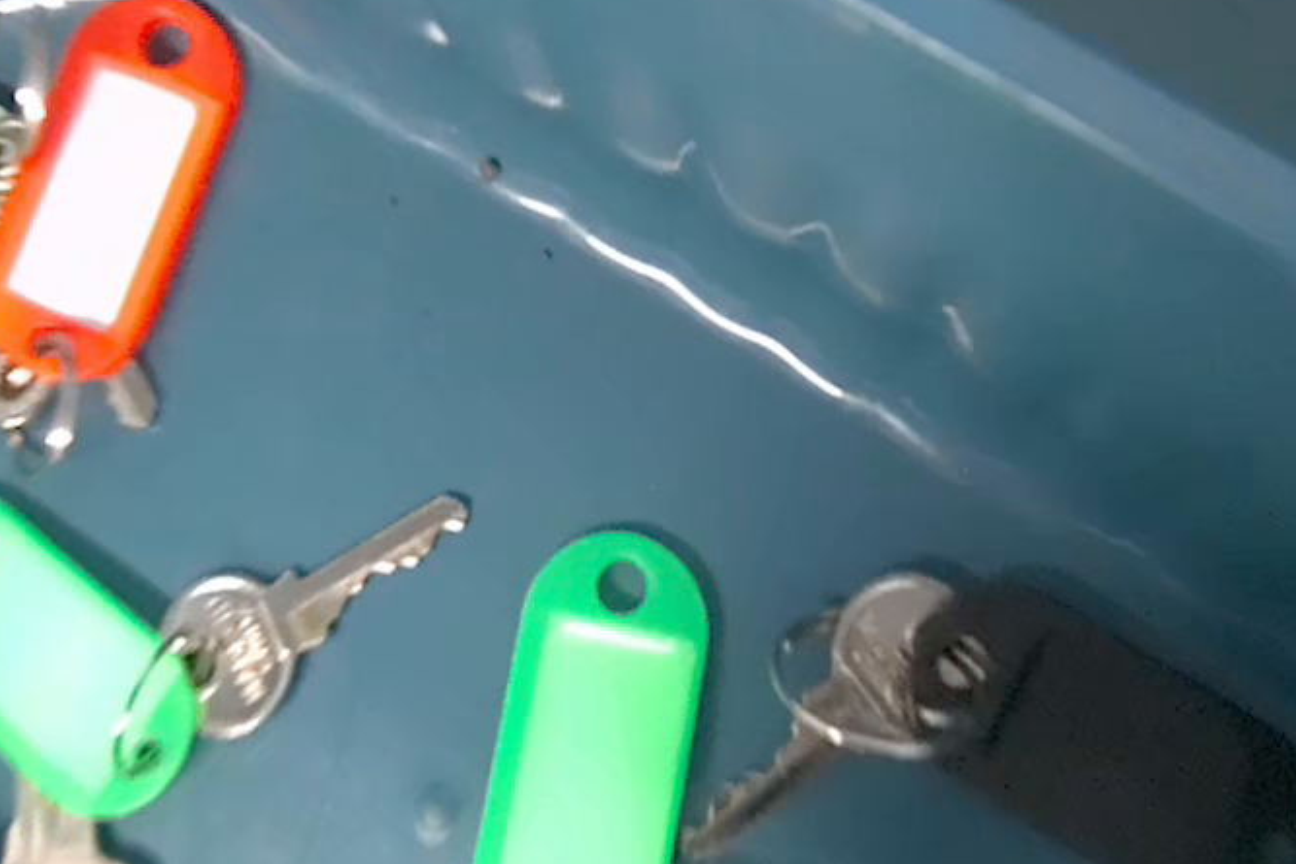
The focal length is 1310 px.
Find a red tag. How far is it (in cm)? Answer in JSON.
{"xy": [146, 101], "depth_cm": 15.8}
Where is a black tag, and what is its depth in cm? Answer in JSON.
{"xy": [1118, 758], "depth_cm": 14.5}
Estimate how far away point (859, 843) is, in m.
0.15
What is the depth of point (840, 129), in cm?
12.6
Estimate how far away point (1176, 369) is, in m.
0.12
